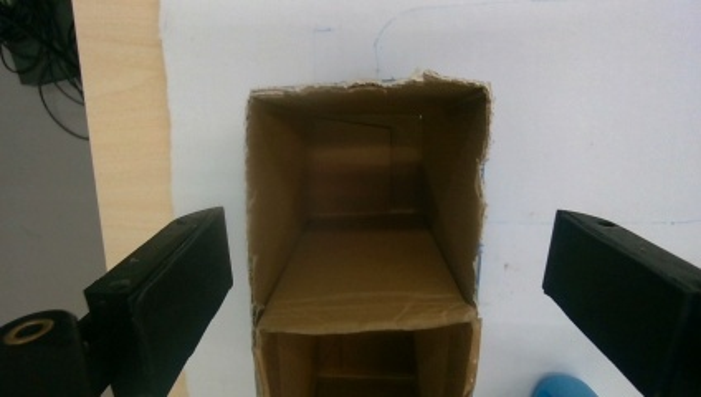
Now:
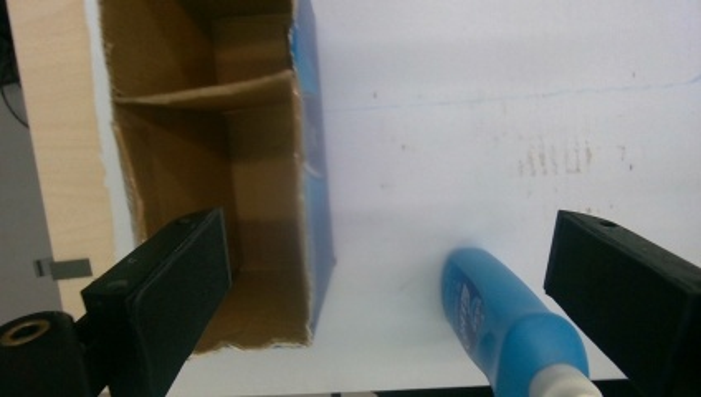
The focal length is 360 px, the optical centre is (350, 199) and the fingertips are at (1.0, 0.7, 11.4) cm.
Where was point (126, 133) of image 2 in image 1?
[265, 356]
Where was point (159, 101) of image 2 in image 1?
[312, 332]
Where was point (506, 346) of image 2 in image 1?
out of view
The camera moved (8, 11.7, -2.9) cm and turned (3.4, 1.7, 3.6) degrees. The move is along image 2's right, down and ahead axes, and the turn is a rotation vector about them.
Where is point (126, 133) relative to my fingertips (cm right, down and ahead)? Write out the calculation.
Same point in image 1: (265, 356)
Lens distortion: small
Corrected for the turn = (265, 356) rotated by (-3.4, -1.7, -3.6) degrees = (262, 389)
Parallax in y = 389 − 133 = 256 px
Pixels from centre = 389 − 199 = 190 px
Depth = (focal length × move down − pixels from centre × move ahead) ÷ parallax = (360 × 11.7 − 190 × (-2.9)) ÷ 256 = (4212 − (-551)) ÷ 256 = 4763 ÷ 256 = 18.6 cm
Right of the camera = (x − centre x) × depth ÷ focal length = (126 − 350) × 18.6 ÷ 360 = -11.6 cm
Down from the camera = (y − centre y) × depth ÷ focal length = (133 − 199) × 18.6 ÷ 360 = -3.4 cm
From the fingertips = (right, down, depth) − fingertips = (-11.6, -3.4, 18.6) − (1.0, 0.7, 11.4) = (-12.6, -4.1, 7.2) cm
Between the fingers? no
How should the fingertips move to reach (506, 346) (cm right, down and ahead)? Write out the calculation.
Same point in image 1: out of view, so can't triangulate
Depth ≈ 20.4 cm
Right of the camera = (x − centre x) × depth ÷ focal length = (506 − 350) × 20.4 ÷ 360 = 8.8 cm
Down from the camera = (y − centre y) × depth ÷ focal length = (346 − 199) × 20.4 ÷ 360 = 8.3 cm
From the fingertips = (right, down, depth) − fingertips = (8.8, 8.3, 20.4) − (1.0, 0.7, 11.4) = (7.8, 7.6, 9.0) cm
Between the fingers? no
